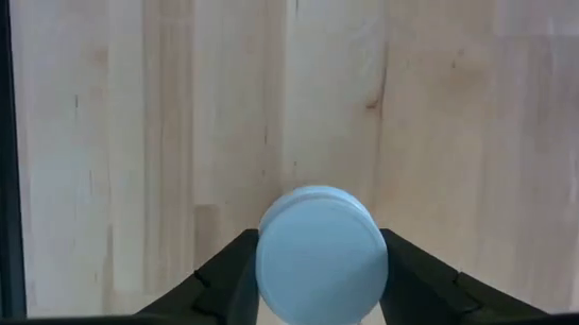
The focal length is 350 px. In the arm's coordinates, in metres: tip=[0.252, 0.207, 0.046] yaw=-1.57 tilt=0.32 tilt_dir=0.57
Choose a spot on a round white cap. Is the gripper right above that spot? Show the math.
Round white cap: at (322, 267)
Where the gripper would land: (325, 250)
Offset right in the image ≈ 0.001 m
Offset up in the image ≈ 0.001 m
Image right, in the arm's axes = (cos(yaw), sin(yaw)) = (cos(-1.57), sin(-1.57)) = (0.001, -1.000)
Image up, in the arm's axes = (-sin(yaw), cos(yaw)) = (1.000, 0.001)
Move = offset right * image right + offset up * image up = 0.001 * (0.001, -1.000) + 0.001 * (1.000, 0.001) = (0.001, -0.001) m
New position = tip + move = (0.252, 0.207) + (0.001, -0.001) = (0.253, 0.206) m
Length of the move = sqrt(0.001^2 + (-0.001)^2) = 0.001 m
Lined up (within 0.02 m)? 0.001 < 0.02, so yes
